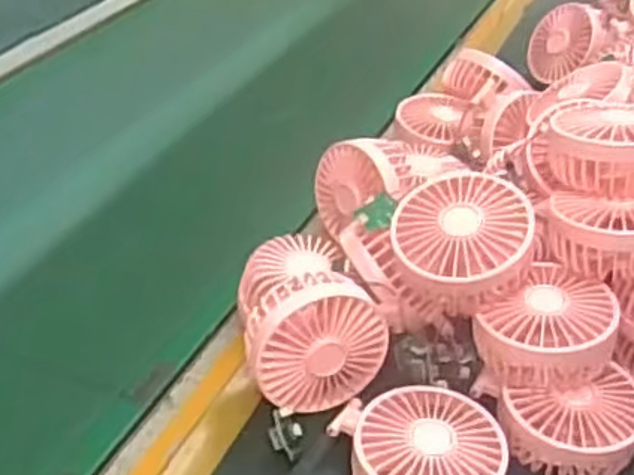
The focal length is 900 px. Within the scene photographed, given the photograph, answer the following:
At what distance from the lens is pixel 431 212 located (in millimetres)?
579

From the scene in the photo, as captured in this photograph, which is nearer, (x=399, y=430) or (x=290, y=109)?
(x=399, y=430)

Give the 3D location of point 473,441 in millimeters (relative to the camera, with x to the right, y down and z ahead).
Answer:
(92, 120, 531)

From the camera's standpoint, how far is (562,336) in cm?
54.2

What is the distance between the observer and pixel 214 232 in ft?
2.619

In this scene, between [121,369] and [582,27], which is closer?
[121,369]

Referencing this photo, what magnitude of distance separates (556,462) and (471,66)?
452 millimetres

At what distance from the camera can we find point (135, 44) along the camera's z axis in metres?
1.047

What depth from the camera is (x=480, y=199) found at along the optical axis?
1.890 ft

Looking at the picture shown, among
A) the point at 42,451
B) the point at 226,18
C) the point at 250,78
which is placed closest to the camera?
the point at 42,451

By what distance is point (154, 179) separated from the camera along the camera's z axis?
84.4 centimetres

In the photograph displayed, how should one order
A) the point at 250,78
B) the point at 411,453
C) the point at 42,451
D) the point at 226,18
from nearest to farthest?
the point at 411,453, the point at 42,451, the point at 250,78, the point at 226,18

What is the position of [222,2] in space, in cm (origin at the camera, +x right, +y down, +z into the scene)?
(-12.4, -30.8, 116.9)

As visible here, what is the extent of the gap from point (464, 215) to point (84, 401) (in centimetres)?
28.4

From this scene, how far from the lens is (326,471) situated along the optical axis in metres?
0.558

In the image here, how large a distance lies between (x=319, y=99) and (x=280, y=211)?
0.211m

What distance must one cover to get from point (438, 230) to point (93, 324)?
28.0 centimetres

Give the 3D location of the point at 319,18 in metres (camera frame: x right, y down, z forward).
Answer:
(0.003, -0.284, 1.153)

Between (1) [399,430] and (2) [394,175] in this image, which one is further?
(2) [394,175]

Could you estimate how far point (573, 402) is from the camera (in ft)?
1.833

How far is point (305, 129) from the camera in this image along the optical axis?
0.941 m

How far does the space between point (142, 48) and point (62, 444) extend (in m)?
0.576

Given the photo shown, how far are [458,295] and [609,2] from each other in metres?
0.775
